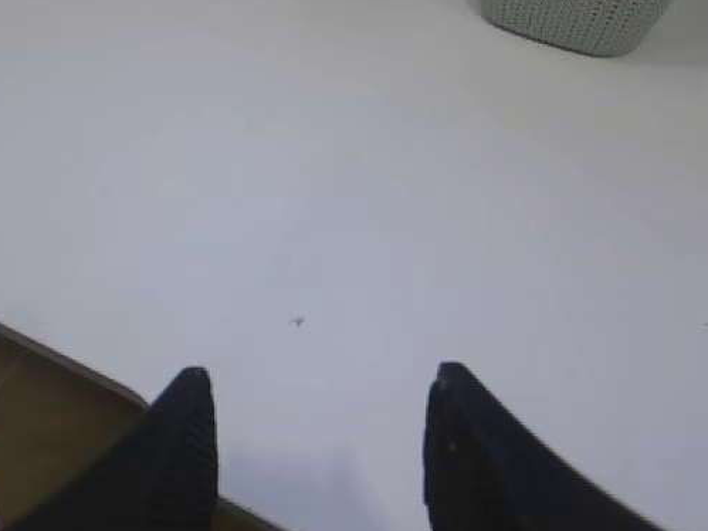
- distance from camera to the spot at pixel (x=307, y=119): 47 centimeters
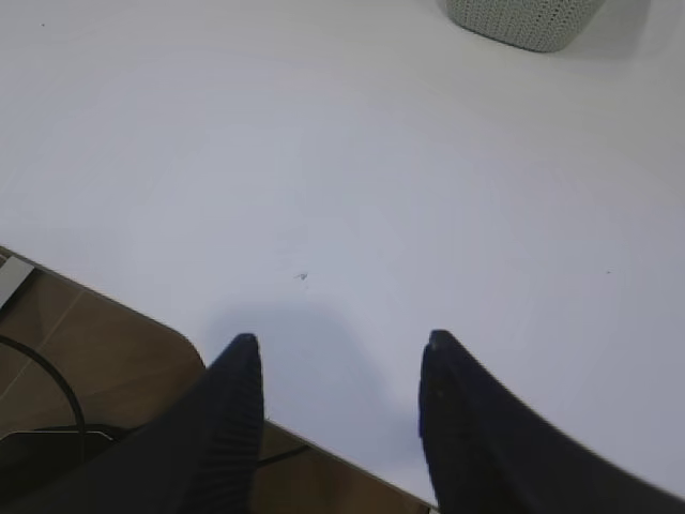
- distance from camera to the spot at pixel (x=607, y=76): 48 centimeters
